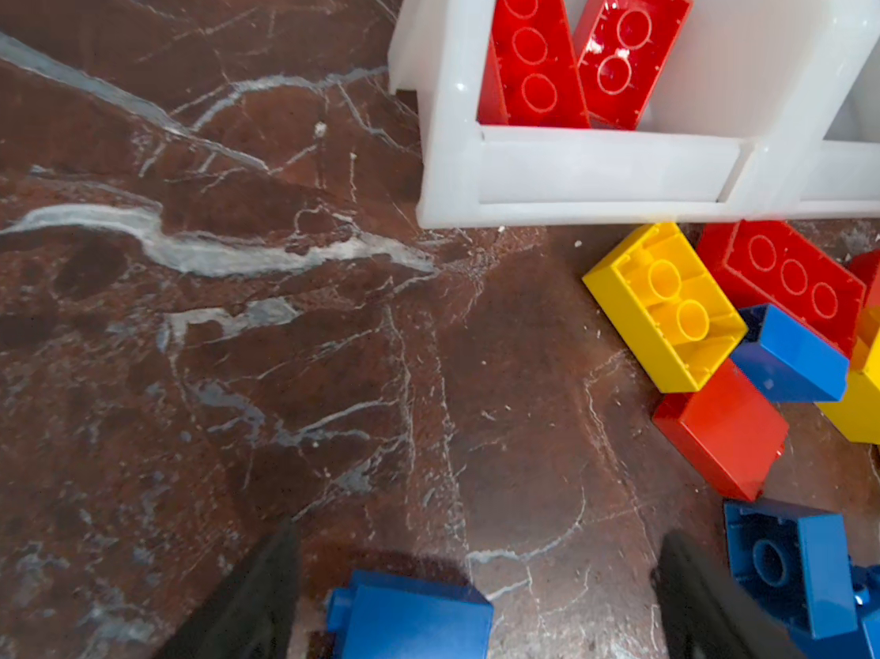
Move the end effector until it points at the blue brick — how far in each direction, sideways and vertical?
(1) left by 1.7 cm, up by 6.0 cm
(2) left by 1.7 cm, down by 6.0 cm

2

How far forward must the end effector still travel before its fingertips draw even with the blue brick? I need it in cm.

1.9 cm

